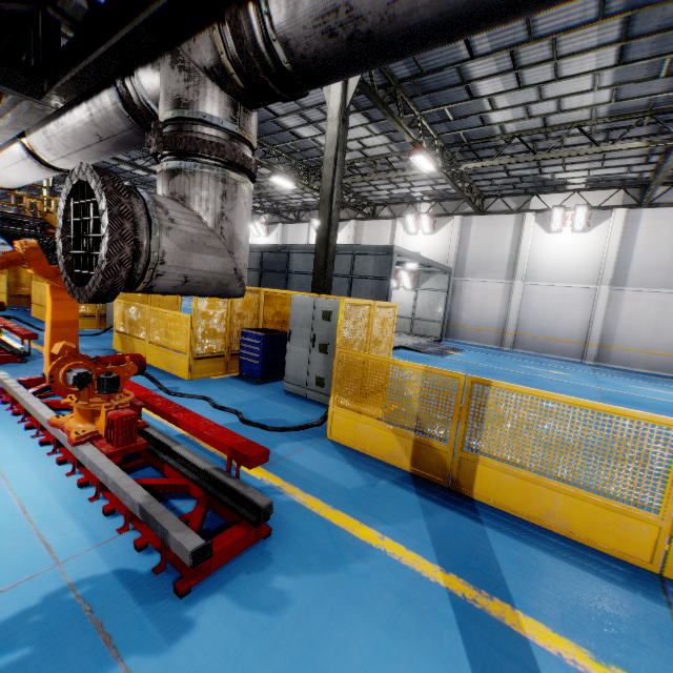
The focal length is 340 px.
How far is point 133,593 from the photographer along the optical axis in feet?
8.10

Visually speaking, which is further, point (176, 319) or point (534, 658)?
point (176, 319)

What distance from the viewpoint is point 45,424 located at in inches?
168

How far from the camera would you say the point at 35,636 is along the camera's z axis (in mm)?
2117

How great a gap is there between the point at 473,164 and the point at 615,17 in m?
6.32

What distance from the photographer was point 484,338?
21.1m

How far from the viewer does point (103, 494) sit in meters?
3.39

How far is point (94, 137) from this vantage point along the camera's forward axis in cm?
244

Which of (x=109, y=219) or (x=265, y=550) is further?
(x=265, y=550)

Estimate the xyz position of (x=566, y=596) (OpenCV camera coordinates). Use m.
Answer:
(1.94, 2.20, 2.84)

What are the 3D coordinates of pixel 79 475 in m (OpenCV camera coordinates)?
(-2.90, 1.57, 3.79)

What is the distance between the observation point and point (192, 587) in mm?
2568

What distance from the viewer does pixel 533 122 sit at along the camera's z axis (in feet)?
40.1

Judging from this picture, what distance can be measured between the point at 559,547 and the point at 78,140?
5671mm

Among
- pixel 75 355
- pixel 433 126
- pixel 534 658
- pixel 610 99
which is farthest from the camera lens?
pixel 433 126

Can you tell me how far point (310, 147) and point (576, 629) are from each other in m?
18.2

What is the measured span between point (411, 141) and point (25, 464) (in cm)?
1345

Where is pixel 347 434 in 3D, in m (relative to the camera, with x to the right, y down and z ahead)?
(0.17, 1.53, 5.25)

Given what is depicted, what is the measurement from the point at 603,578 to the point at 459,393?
2085 mm

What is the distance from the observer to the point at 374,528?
3.43 metres

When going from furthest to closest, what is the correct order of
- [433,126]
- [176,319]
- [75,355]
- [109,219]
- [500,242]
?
1. [500,242]
2. [433,126]
3. [176,319]
4. [75,355]
5. [109,219]

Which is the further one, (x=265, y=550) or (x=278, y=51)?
(x=265, y=550)

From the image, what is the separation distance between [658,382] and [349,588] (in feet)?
58.7
